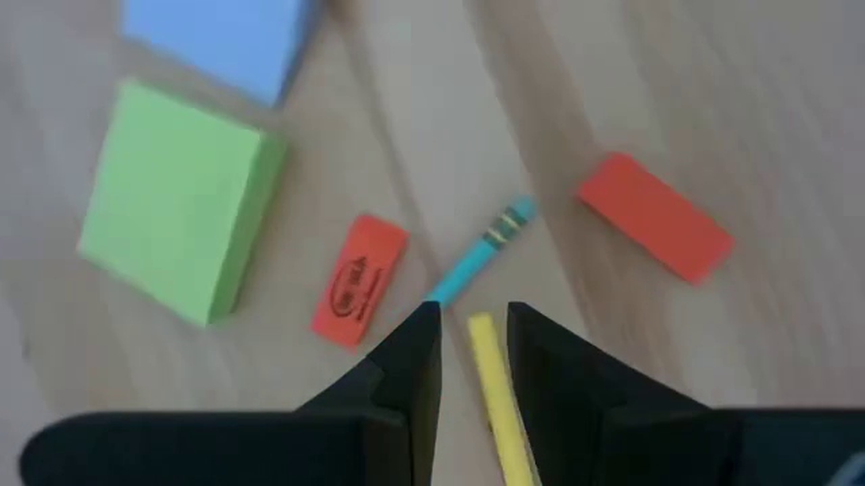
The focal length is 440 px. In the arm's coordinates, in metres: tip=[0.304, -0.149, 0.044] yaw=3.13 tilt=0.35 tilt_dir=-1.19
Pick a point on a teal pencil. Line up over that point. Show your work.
Teal pencil: pixel (481, 253)
Where the gripper would land: (484, 296)
Offset right in the picture: about 0.000 m
Offset up in the picture: about 0.016 m
Picture right, in the arm's axes = (cos(yaw), sin(yaw)) = (cos(3.13), sin(3.13)) = (-1.000, 0.012)
Picture up, in the arm's axes = (-sin(yaw), cos(yaw)) = (-0.012, -1.000)
Move = offset right * picture right + offset up * picture up = 0.000 * (-1.000, 0.012) + 0.016 * (-0.012, -1.000) = (0.000, -0.016) m
Target = tip + move = (0.304, -0.149) + (0.000, -0.016) = (0.304, -0.165) m
Length of the move = sqrt(0.000^2 + (-0.016)^2) = 0.016 m
Lined up to begin with (within 0.02 m)? 0.016 < 0.02, so yes
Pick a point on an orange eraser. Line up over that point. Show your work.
Orange eraser: pixel (360, 278)
Where the gripper would land: (484, 296)
Offset right in the picture: about -0.045 m
Offset up in the picture: about 0.006 m
Picture right, in the arm's axes = (cos(yaw), sin(yaw)) = (cos(3.13), sin(3.13)) = (-1.000, 0.012)
Picture up, in the arm's axes = (-sin(yaw), cos(yaw)) = (-0.012, -1.000)
Move = offset right * picture right + offset up * picture up = -0.045 * (-1.000, 0.012) + 0.006 * (-0.012, -1.000) = (0.045, -0.007) m
Target = tip + move = (0.304, -0.149) + (0.045, -0.007) = (0.349, -0.156) m
Length of the move = sqrt(0.045^2 + (-0.007)^2) = 0.046 m
Lined up to begin with (within 0.02 m)? 0.046 >= 0.02, so no
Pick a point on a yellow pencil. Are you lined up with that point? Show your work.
Yellow pencil: pixel (499, 396)
Where the gripper would land: (484, 296)
Offset right in the picture: about 0.005 m
Offset up in the picture: about -0.035 m
Picture right, in the arm's axes = (cos(yaw), sin(yaw)) = (cos(3.13), sin(3.13)) = (-1.000, 0.012)
Picture up, in the arm's axes = (-sin(yaw), cos(yaw)) = (-0.012, -1.000)
Move = offset right * picture right + offset up * picture up = 0.005 * (-1.000, 0.012) + (-0.035) * (-0.012, -1.000) = (-0.005, 0.035) m
Target = tip + move = (0.304, -0.149) + (-0.005, 0.035) = (0.299, -0.114) m
Length of the move = sqrt((-0.005)^2 + 0.035^2) = 0.035 m
Lined up (within 0.02 m)? 0.035 >= 0.02, so no
